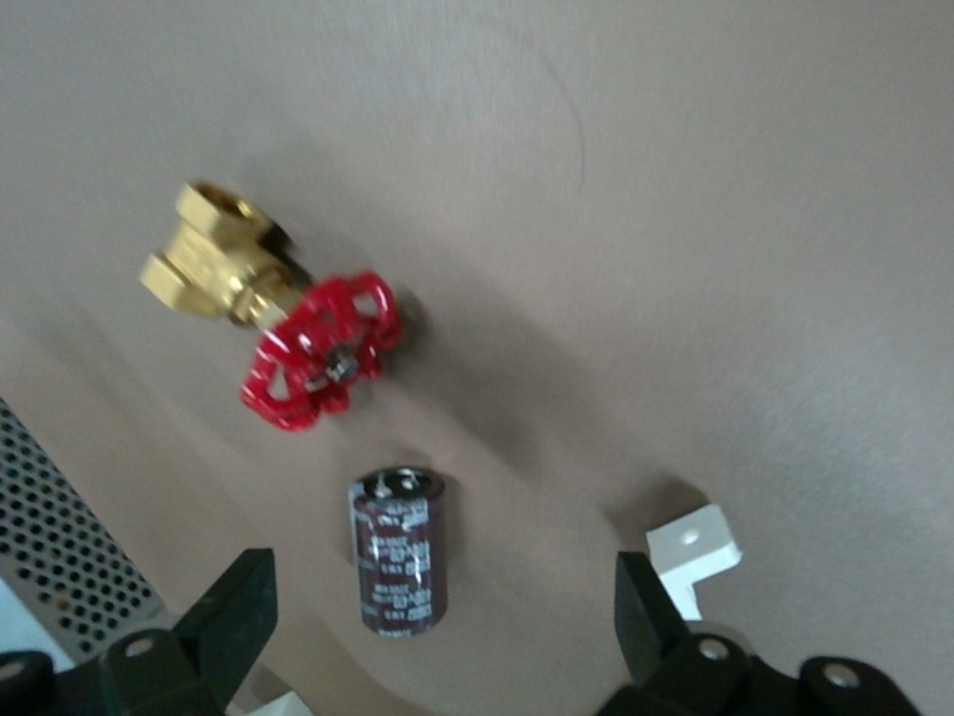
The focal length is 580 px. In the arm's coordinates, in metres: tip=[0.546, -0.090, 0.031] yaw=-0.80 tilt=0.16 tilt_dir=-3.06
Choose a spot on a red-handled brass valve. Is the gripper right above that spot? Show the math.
Red-handled brass valve: at (321, 351)
Where the gripper would land: (463, 520)
Error right in the image ≈ -0.029 m
Error up in the image ≈ 0.069 m
Image right, in the arm's axes = (cos(yaw), sin(yaw)) = (cos(-0.80), sin(-0.80)) = (0.697, -0.717)
Image up, in the arm's axes = (-sin(yaw), cos(yaw)) = (0.717, 0.697)
Move = error right × image right + error up × image up = -0.029 × (0.697, -0.717) + 0.069 × (0.717, 0.697) = (0.029, 0.069) m
Goal = tip + move = (0.546, -0.090) + (0.029, 0.069) = (0.575, -0.021) m
Length of the move = √(0.029² + 0.069²) = 0.075 m
Lined up (within 0.02 m)? 0.075 ≥ 0.02, so no
